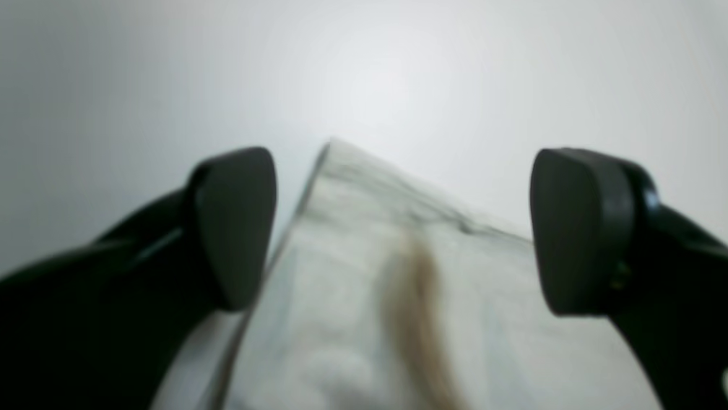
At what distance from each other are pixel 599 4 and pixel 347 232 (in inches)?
7.70

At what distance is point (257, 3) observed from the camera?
0.17 m

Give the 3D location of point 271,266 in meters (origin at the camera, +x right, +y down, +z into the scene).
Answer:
(-0.037, 0.025, 0.165)

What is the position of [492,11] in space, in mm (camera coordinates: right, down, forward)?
(68, -101, 197)

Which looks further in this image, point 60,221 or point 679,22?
point 679,22

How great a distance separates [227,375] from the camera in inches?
6.25

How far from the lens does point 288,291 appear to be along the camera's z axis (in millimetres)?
165

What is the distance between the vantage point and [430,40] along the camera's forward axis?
0.19 meters

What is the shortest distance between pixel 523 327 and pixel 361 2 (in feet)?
0.57

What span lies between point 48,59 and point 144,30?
35 millimetres

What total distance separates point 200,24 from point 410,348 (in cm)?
16.4

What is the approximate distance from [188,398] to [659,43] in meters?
0.30

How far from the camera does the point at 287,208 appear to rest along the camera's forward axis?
0.552 feet

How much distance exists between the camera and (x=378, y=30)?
0.605 feet

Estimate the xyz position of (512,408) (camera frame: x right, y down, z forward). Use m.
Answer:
(0.069, 0.095, 0.177)

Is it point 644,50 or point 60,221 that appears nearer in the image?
point 60,221

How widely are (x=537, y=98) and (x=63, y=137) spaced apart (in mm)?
208

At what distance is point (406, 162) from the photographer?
180mm

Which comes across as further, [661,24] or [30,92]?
[661,24]

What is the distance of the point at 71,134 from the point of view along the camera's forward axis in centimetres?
15.7

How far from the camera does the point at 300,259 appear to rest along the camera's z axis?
16.7 cm
